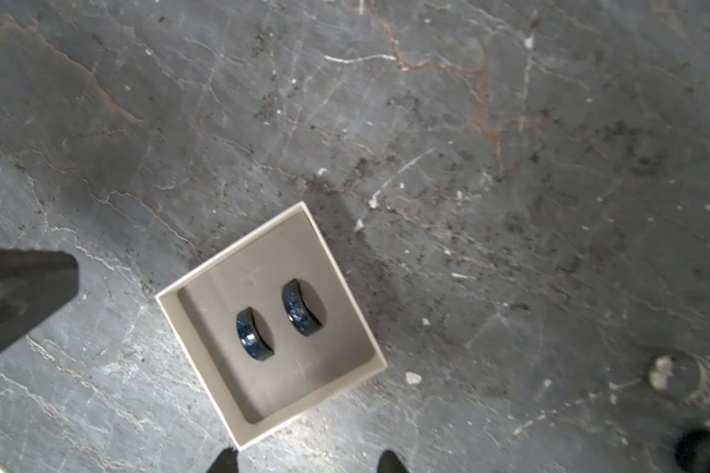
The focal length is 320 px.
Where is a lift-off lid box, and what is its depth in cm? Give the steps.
Pixel: (206, 364)
Edge pixels: (228, 247), (315, 406)
Span in the image = sqrt((315 - 228)^2 + (406 - 247)^2) = 181 px
Actual span ≈ 8.4 cm
Distance = focal length * actual span / span in the image = 320 * 8.4 / 181 = 14.9 cm
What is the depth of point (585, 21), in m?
0.140
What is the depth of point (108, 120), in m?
0.155
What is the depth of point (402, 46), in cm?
14.5
